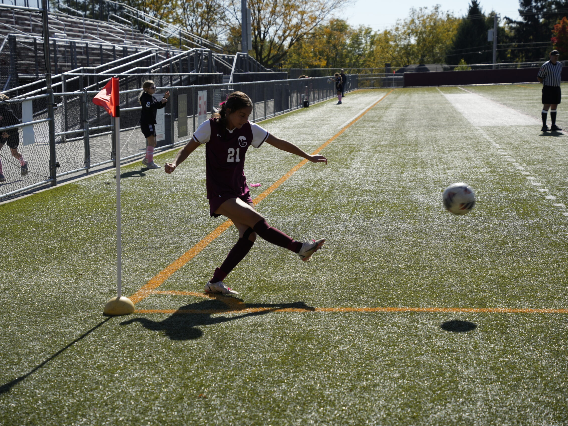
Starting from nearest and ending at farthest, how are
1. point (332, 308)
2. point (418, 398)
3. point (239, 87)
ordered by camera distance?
1. point (418, 398)
2. point (332, 308)
3. point (239, 87)

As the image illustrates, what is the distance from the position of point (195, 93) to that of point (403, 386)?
48.0ft

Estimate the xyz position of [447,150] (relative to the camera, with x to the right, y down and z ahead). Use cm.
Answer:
(373, -143, 1390)

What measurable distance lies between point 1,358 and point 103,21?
33.6 metres

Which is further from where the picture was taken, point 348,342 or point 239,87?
point 239,87

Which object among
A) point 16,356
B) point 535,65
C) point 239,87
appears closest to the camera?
point 16,356

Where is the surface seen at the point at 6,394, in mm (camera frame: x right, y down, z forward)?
(-1533, 1006, 3357)

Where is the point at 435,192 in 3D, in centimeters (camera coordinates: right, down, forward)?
(232, -31, 930)

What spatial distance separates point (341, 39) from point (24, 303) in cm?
7628

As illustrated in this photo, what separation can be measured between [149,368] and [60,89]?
1965 cm

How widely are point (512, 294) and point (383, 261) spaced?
4.42 feet

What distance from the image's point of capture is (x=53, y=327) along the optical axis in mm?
4304

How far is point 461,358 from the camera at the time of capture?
373 centimetres

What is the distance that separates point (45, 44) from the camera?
1086 cm

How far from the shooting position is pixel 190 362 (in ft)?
12.2

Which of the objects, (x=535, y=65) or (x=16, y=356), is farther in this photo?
(x=535, y=65)

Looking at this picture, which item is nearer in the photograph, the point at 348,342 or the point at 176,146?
the point at 348,342

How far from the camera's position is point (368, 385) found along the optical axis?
341 cm

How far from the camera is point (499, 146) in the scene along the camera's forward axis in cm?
1417

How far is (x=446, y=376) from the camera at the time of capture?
11.5 feet

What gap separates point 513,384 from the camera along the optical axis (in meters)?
3.39

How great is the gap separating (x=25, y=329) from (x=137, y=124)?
11277 mm

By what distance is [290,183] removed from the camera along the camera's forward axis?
10376 millimetres
